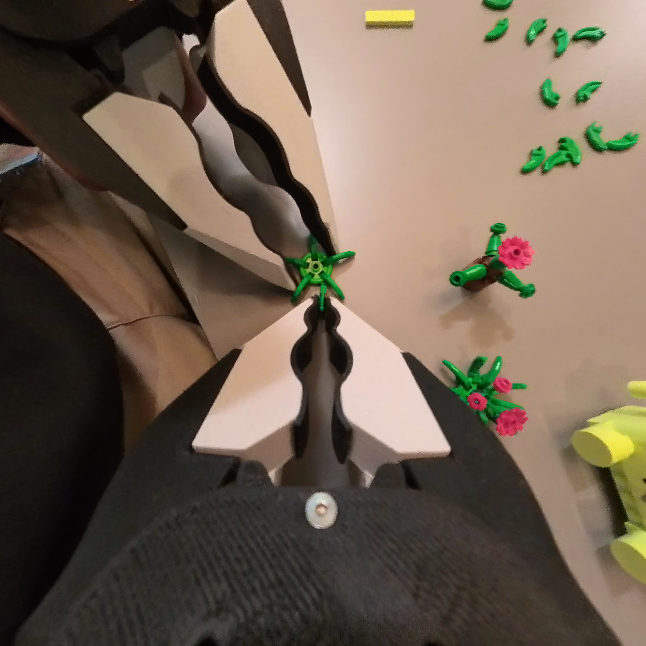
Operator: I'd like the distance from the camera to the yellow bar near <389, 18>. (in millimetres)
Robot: 179
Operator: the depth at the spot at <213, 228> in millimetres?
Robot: 111
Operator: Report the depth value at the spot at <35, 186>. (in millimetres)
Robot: 212
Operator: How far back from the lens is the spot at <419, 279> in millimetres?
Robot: 157
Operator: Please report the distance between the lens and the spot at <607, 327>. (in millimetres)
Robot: 150
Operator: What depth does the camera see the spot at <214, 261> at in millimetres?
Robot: 161
